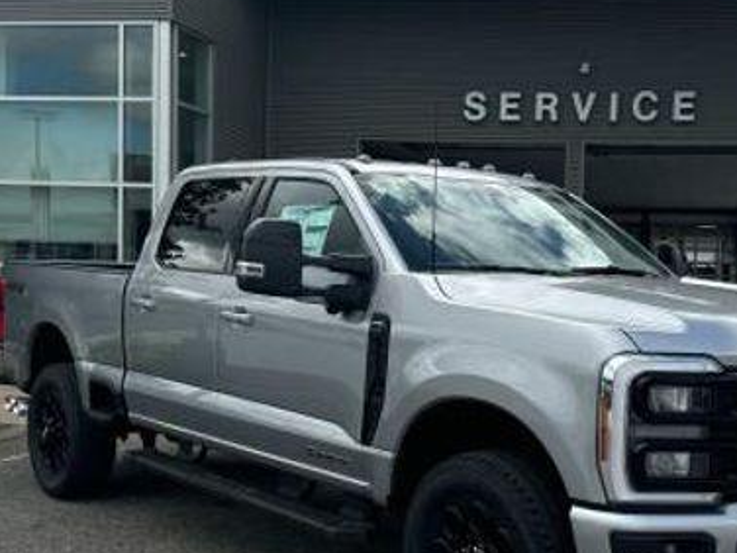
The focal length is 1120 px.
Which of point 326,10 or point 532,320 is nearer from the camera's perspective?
point 532,320

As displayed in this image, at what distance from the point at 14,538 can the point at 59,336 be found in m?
1.48

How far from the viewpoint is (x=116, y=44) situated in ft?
50.9

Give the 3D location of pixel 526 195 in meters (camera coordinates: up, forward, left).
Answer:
(0.40, 5.56, -0.79)

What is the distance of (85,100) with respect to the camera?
15769 mm

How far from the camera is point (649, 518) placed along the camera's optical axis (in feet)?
11.4

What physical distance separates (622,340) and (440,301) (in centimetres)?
89

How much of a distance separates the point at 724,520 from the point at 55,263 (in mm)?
5050

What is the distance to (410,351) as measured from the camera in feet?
14.3

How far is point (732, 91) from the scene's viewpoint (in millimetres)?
16448

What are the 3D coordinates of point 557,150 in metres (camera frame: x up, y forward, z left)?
(2.06, 18.20, -3.09)

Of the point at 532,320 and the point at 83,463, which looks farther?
the point at 83,463

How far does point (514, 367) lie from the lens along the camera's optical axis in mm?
3891

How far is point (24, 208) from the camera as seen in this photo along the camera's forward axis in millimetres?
16064

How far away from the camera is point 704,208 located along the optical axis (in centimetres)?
2923

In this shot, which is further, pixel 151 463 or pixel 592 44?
pixel 592 44

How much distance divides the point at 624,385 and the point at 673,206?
1038 inches

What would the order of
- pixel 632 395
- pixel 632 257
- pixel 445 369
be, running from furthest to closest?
pixel 632 257 > pixel 445 369 > pixel 632 395

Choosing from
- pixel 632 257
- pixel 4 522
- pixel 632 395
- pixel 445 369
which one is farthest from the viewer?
pixel 4 522

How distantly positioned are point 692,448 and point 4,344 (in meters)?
5.35

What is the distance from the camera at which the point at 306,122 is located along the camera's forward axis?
18.4 m

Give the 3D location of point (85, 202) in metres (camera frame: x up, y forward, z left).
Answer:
(0.98, 15.83, 3.79)

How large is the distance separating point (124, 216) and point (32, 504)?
901 cm
